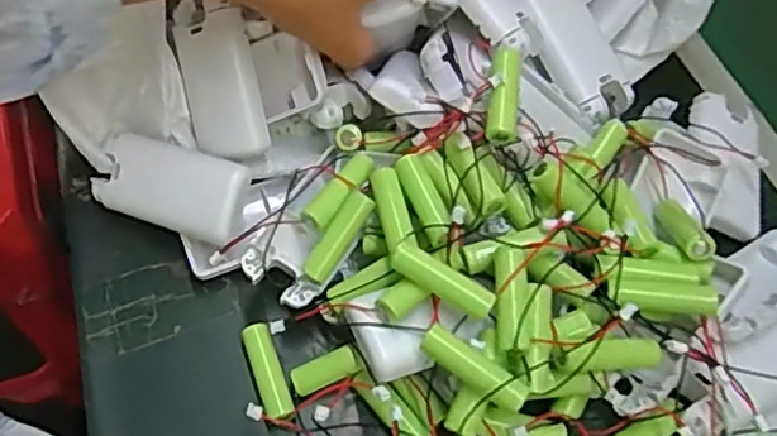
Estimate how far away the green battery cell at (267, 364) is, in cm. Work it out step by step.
Edge pixels: (252, 324), (282, 419)
True size ≈ 5.0 cm
Size in the image = √((282 − 252)² + (419 − 324)²) = 100 px
Focal length ≈ 740 px
Depth = focal length × true size / size in the image = 740 × 5.0 / 100 = 37.0 cm
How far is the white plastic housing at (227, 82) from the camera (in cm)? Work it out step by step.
Edge pixels: (205, 12), (238, 159)
True size ≈ 8.5 cm
Size in the image = √((238 − 205)² + (159 − 12)²) = 151 px
Depth = focal length × true size / size in the image = 740 × 8.5 / 151 = 41.7 cm
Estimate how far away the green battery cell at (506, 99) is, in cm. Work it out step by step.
Edge pixels: (507, 44), (499, 142)
True size ≈ 4.9 cm
Size in the image = √((507 − 499)² + (142 − 44)²) = 98 px
Depth = focal length × true size / size in the image = 740 × 4.9 / 98 = 37.0 cm
